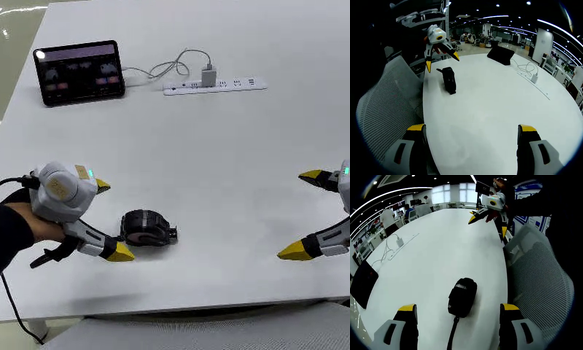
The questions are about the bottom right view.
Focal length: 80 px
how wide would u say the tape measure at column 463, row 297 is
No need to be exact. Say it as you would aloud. four centimetres
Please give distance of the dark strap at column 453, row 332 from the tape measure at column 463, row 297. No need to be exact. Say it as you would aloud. eleven centimetres
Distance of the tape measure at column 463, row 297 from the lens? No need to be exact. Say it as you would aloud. thirteen centimetres
